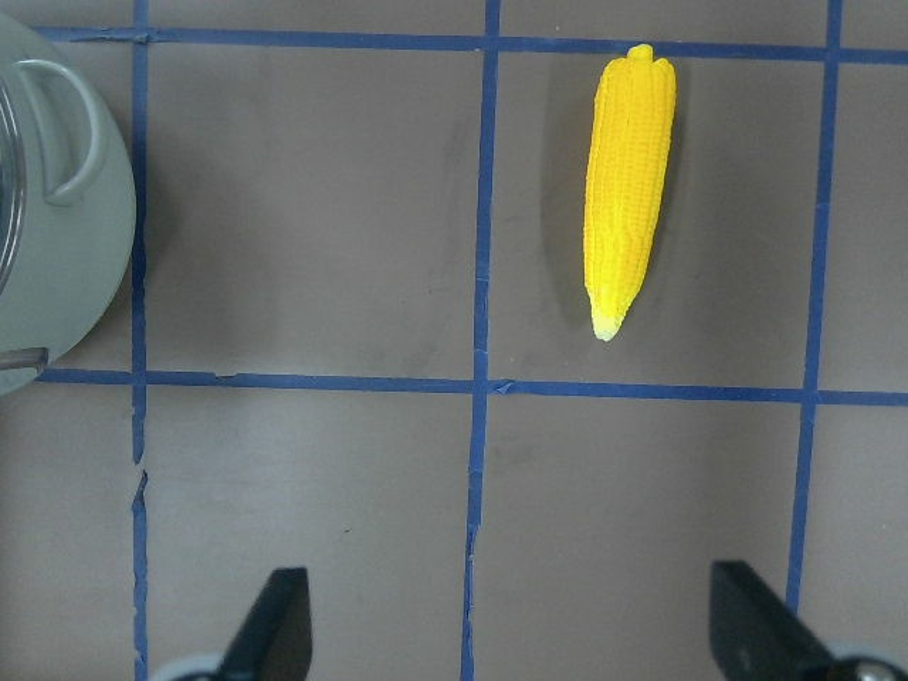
If I'm facing the camera, should I look to my right or left of the corn to find the lid?

right

Which should a helper touch first if told to work through the objects from left to right in this photo, the lid or the corn?

the lid

Moving the pot at (67, 190) away from the photo's centre by pushing: which side is the pusher on, left or right?

right

